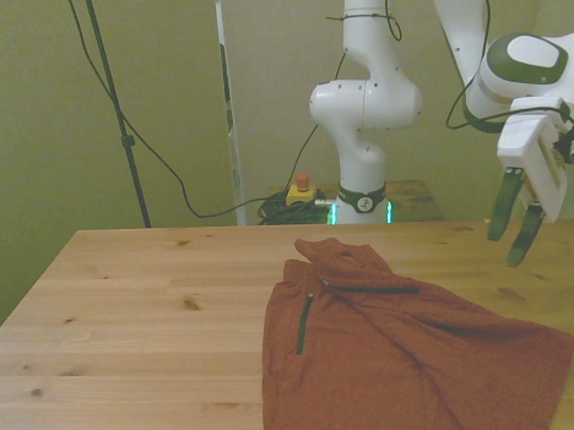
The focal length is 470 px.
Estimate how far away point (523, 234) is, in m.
0.70
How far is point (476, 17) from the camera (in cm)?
80.8
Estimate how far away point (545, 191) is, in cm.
67.8
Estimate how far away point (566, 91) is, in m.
0.67
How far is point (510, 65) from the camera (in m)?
0.67
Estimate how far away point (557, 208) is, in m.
0.72
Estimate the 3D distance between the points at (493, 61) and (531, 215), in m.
0.23
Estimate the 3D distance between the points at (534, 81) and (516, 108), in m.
0.06
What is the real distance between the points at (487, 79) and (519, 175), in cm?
17.7
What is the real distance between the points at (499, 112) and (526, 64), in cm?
9.4
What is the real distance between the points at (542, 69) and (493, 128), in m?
0.14
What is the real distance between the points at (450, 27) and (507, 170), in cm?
32.4
